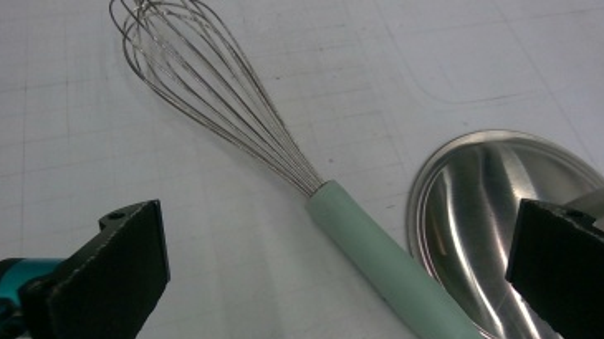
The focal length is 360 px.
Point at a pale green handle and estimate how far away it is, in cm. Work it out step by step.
Location: (422, 305)
Edges: (390, 305), (424, 271)
Size in pixels = √((424 − 390)² + (305 − 271)²) = 48 px
Real size ≈ 2.4 cm
Distance = focal length × real size / size in pixels = 360 × 2.4 / 48 = 18.0 cm
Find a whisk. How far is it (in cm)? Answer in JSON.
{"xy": [184, 55], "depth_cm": 23.7}
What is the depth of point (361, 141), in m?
0.225
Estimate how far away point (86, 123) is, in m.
0.212
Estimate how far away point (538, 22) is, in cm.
28.4
